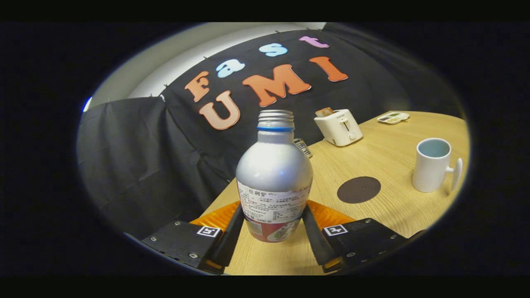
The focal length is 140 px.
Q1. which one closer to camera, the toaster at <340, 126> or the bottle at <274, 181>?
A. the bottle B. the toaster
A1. A. the bottle

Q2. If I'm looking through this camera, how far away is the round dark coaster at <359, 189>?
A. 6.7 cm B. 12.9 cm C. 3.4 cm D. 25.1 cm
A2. D. 25.1 cm

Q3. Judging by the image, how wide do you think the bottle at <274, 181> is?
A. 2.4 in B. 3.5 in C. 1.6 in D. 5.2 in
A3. A. 2.4 in

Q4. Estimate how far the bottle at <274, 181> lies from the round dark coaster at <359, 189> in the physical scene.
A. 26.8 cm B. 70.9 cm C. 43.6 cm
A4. A. 26.8 cm

